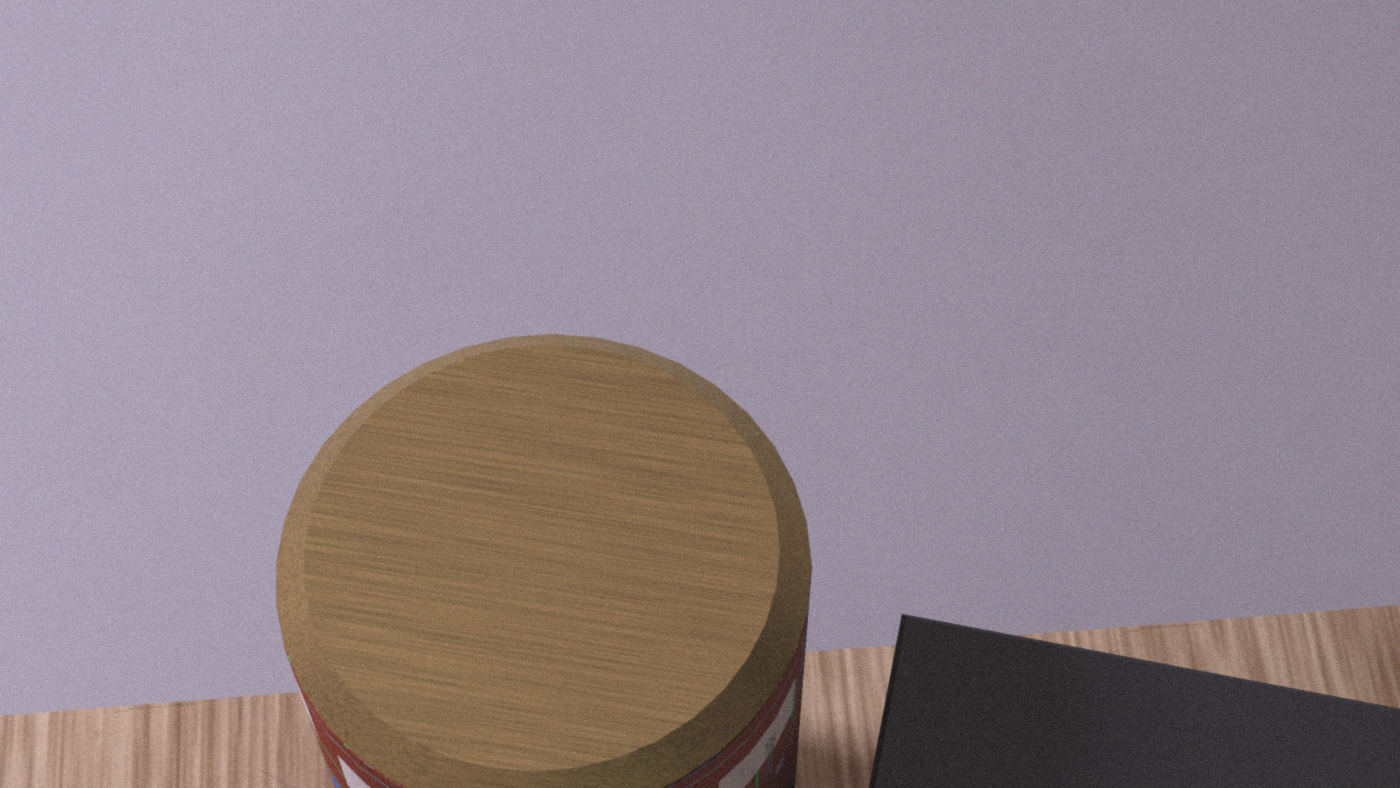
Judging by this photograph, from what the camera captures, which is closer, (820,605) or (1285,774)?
(1285,774)

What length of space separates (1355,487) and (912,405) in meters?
0.080

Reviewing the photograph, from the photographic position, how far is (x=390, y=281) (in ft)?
1.539

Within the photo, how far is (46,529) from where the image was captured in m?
0.443

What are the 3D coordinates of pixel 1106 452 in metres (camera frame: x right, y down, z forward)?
(0.073, 0.011, 0.450)

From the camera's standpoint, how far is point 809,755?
0.421 meters

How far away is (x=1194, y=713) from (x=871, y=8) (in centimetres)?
21.5

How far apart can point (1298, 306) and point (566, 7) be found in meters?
0.156

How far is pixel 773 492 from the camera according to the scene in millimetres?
309

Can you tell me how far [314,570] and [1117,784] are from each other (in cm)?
10.5

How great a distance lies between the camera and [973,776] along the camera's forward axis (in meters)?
0.320

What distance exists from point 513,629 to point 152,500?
0.544ft

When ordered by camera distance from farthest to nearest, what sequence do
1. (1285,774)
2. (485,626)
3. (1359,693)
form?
1. (1359,693)
2. (1285,774)
3. (485,626)

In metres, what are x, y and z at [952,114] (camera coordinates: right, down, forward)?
(0.049, -0.055, 0.488)

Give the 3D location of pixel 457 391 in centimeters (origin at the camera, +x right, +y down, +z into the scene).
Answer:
(-3.1, 0.0, 31.5)

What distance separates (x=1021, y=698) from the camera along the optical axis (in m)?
0.325

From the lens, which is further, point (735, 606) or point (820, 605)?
point (820, 605)

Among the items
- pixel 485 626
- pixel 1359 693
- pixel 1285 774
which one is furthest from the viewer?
pixel 1359 693

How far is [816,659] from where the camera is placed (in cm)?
43.0

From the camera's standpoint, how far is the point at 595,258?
47.2 centimetres

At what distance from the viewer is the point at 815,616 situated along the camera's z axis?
434 millimetres

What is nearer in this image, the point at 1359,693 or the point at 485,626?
the point at 485,626
